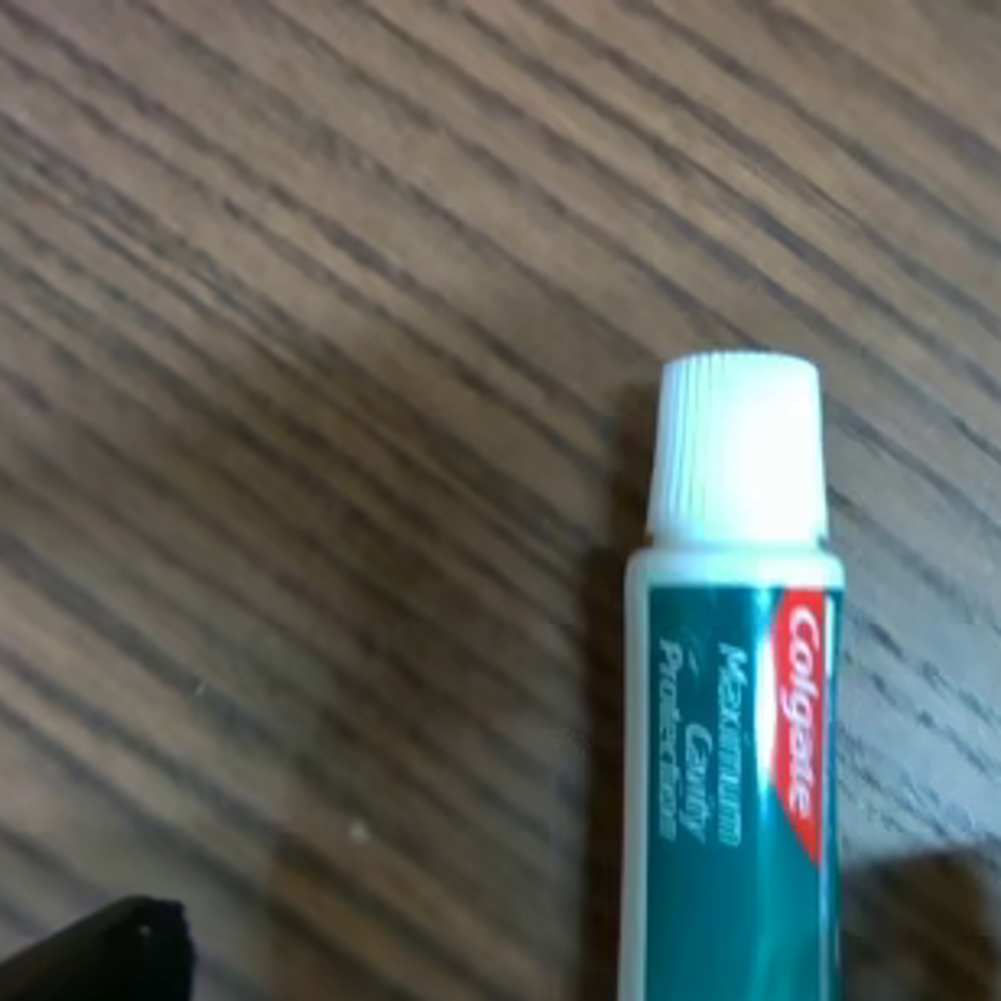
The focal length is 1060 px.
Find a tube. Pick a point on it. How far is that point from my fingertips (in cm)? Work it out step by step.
Where the fingertips would meet: at (645, 962), depth ≈ 9.5 cm
Tube: at (729, 963), depth ≈ 9.4 cm
Ahead = object depth - fingertip depth = 9.4 - 9.5 = -0.1 cm
Right of the fingertips ≈ 0.8 cm
Down from the fingertips ≈ 0.0 cm
Straight-line distance = √(ahead² + right² + down²) = √((-0.1)² + 0.8² + 0.0²) = 0.8 cm
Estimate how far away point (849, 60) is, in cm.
12.6
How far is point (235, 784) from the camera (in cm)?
11.5
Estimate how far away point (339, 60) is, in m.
0.123
